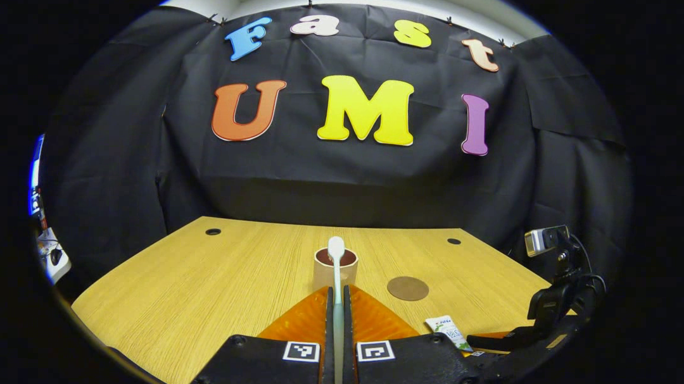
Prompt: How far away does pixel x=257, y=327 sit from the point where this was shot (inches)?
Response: 8.2

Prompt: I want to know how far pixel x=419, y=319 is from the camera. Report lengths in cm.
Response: 24.6

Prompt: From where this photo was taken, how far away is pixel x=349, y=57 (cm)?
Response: 64.2

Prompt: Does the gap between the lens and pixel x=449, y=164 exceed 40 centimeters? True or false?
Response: True.

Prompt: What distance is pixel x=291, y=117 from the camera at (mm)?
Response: 655

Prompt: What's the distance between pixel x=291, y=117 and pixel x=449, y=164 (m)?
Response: 0.609

